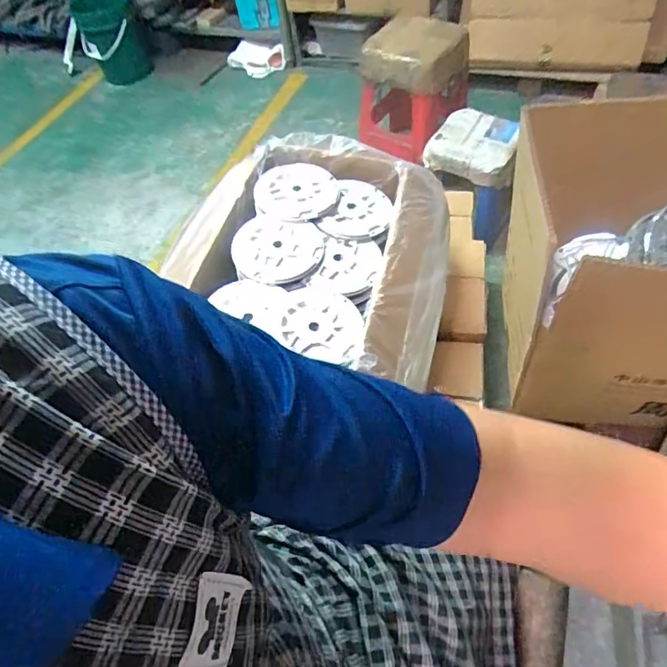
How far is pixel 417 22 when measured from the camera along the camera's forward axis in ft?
5.360

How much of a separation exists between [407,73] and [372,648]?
1.697 m

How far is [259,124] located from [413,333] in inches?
73.43

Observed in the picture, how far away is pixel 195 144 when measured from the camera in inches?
93.14

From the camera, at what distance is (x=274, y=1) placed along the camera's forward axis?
249.9cm

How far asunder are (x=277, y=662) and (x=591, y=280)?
407mm

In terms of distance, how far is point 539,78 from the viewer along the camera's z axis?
2106 mm

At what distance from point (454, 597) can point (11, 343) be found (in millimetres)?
539

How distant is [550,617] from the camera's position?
79.6 centimetres

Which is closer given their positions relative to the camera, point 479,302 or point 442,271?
point 442,271

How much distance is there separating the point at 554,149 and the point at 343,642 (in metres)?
0.617

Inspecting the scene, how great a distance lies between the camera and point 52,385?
18.0 centimetres

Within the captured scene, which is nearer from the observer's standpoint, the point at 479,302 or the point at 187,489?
the point at 187,489

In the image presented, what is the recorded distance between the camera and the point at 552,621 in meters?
0.796

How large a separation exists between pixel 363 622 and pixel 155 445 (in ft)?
1.270

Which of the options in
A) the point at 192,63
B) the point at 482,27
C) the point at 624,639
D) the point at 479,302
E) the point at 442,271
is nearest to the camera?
the point at 624,639

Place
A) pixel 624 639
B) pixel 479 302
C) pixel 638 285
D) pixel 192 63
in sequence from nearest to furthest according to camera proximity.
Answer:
pixel 638 285, pixel 624 639, pixel 479 302, pixel 192 63

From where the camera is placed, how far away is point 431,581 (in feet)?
1.798

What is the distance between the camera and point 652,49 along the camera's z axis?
190.6 cm

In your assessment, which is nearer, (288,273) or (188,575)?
(188,575)

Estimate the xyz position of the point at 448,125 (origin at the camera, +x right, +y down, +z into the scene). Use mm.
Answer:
(364, -655, 1579)

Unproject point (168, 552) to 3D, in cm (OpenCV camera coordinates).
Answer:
(-6.5, 8.6, 19.6)

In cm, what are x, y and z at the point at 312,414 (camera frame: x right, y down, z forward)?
(-1.0, 3.9, 23.9)
